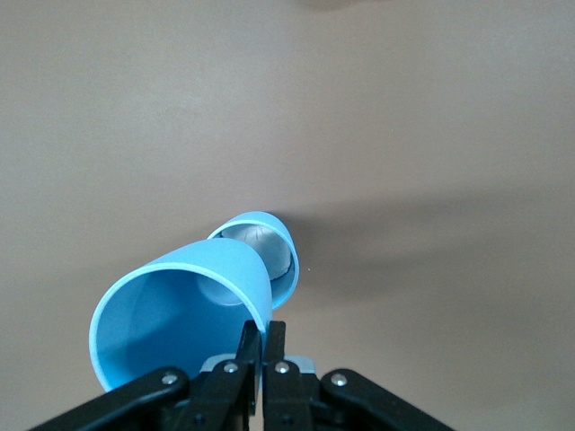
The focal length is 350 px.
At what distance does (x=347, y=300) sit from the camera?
0.39 m

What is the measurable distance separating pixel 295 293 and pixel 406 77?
0.25 metres

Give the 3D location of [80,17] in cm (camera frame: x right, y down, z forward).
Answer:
(-20.3, -19.3, 33.4)

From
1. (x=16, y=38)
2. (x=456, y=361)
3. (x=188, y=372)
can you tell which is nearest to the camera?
(x=188, y=372)

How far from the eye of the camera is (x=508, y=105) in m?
0.35

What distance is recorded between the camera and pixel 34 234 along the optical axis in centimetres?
37.4

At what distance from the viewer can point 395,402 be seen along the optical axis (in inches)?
3.90

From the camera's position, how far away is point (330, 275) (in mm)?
381

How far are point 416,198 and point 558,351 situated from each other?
0.25 metres

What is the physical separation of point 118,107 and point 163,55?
6.9cm

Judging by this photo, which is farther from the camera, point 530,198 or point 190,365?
point 530,198

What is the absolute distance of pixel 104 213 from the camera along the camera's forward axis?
0.37m

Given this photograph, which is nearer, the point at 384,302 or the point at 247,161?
the point at 247,161

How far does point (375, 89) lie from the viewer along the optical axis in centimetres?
34.6

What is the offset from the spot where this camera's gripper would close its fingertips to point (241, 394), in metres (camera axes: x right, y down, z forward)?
(-0.004, -0.004, -0.056)

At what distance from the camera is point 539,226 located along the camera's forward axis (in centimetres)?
37.1

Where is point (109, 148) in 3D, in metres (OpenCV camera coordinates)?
(-0.187, -0.071, 0.357)

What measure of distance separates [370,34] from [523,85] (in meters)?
0.16

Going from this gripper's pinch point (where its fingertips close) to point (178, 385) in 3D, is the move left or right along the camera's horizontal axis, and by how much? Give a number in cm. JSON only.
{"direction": "left", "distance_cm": 2.4}

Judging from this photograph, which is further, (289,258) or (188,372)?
(289,258)

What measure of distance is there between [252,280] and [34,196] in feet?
1.07

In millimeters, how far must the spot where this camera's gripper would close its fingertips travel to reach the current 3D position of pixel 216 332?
71

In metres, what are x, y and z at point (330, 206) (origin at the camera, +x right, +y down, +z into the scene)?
(0.043, -0.011, 0.367)

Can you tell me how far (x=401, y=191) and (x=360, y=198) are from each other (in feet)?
0.14

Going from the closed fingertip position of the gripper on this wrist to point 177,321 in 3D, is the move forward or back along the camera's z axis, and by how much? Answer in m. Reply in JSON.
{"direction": "forward", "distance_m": 0.037}

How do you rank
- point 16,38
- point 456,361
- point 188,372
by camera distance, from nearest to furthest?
point 188,372
point 16,38
point 456,361

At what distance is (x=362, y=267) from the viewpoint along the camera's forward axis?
380 mm
